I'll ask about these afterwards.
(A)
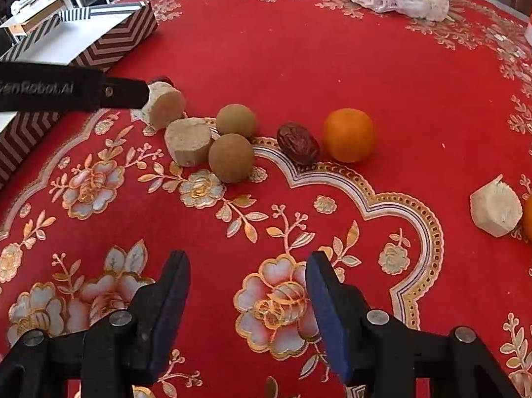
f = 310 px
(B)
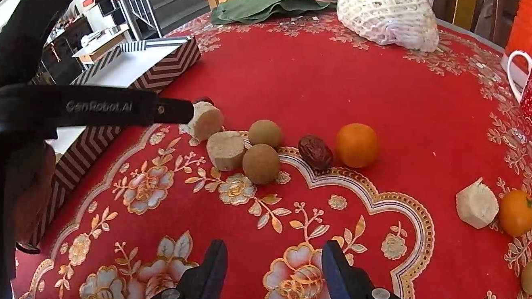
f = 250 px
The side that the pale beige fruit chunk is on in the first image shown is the right.
